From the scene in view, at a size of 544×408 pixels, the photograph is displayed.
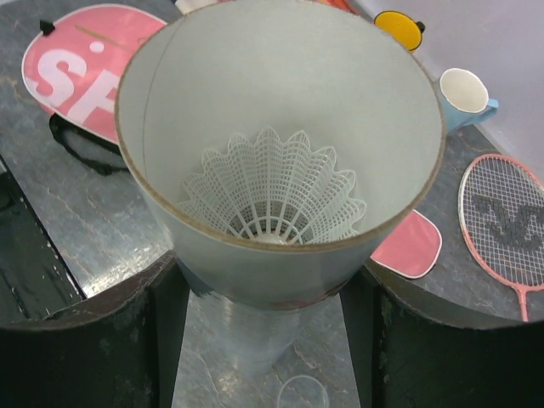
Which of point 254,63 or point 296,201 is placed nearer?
point 254,63

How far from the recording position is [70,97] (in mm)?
484

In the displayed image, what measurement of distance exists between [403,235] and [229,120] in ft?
1.444

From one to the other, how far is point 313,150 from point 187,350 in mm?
373

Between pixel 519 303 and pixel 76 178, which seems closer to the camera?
pixel 76 178

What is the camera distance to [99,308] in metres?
0.079

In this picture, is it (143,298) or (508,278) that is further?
(508,278)

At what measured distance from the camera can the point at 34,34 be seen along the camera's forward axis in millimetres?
530

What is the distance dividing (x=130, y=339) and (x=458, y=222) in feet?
1.913

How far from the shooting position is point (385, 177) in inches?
3.72

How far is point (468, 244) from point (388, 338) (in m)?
0.527

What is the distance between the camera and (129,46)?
533 mm

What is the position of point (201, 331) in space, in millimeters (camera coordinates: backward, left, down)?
(-424, 89, 162)

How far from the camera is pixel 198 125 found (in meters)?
0.110

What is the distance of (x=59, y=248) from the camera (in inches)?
16.83

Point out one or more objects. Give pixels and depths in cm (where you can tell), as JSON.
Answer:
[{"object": "clear round lid", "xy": [301, 393]}, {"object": "pink SPORT bag", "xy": [72, 64], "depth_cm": 50.4}, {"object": "white tube", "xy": [272, 85], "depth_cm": 10.8}]

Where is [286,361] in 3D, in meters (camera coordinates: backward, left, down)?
(-0.429, -0.021, 0.203)

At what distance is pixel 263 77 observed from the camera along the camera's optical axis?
0.345 ft
